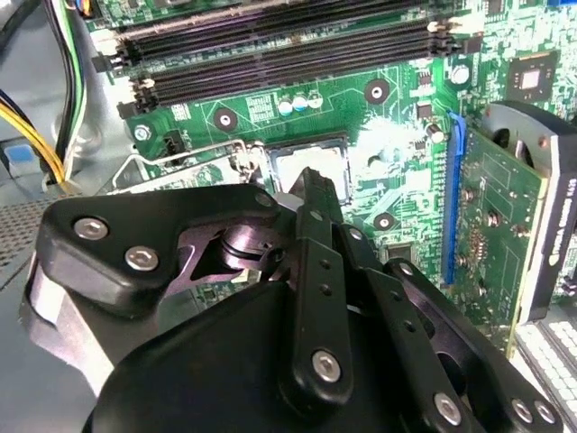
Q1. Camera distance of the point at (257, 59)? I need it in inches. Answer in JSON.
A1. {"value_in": 6.3}

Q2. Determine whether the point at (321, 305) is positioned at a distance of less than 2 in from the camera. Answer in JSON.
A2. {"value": false}

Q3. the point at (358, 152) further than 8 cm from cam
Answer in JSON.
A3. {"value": true}

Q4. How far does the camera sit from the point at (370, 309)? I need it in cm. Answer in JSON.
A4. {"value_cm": 9.3}

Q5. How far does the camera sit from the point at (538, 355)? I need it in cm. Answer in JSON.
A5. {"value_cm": 21.6}

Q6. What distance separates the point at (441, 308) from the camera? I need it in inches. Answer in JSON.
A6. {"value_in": 4.2}

